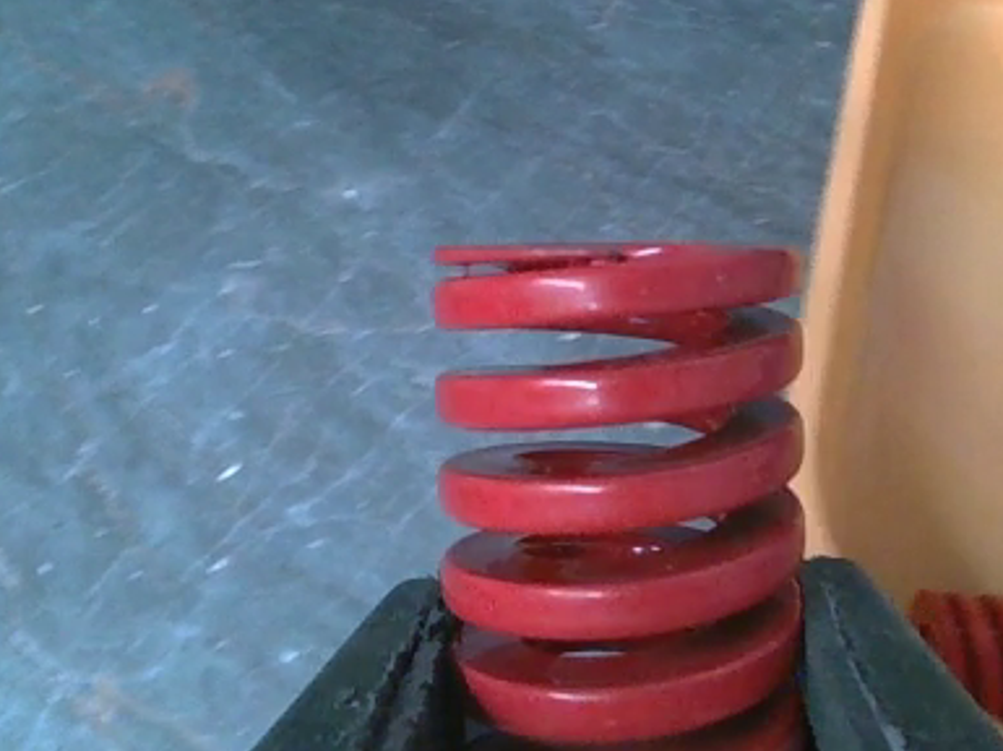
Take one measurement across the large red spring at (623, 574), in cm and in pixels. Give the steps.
Actual size ~ 2.8 cm
Edge pixels: (441, 578), (795, 571)
Apparent size = sqrt((795 - 441)**2 + (578 - 571)**2) = 354 px
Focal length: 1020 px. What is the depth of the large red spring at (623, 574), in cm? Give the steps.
Distance = focal length * actual size / apparent size = 1020 * 2.8 / 354 = 8.1 cm
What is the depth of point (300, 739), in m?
0.062
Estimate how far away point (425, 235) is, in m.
0.282
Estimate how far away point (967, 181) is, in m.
0.284
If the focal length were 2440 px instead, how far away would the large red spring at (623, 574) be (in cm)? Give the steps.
Distance = focal length * actual size / apparent size = 2440 * 2.8 / 354 = 19.3 cm
